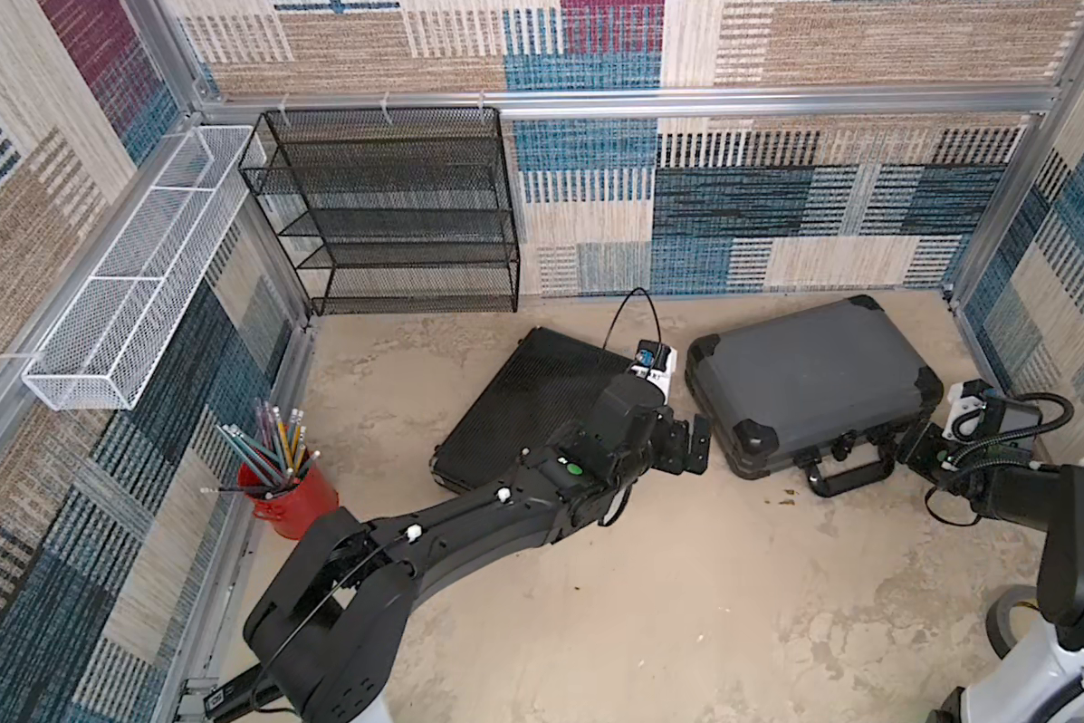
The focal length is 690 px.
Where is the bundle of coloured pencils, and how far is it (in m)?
(287, 458), 0.902 m
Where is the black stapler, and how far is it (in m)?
(263, 683), 0.797 m
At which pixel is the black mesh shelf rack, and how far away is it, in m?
(370, 210), 1.113 m
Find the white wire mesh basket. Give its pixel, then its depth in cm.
(109, 342), 72.1 cm
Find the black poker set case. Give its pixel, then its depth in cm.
(510, 411), 102.5 cm
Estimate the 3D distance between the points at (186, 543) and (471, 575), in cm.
58.8
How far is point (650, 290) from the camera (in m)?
1.265
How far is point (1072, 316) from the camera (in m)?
0.973
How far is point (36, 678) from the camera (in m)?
0.685
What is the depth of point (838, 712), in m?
0.806
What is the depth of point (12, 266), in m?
0.660
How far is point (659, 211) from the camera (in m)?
1.137
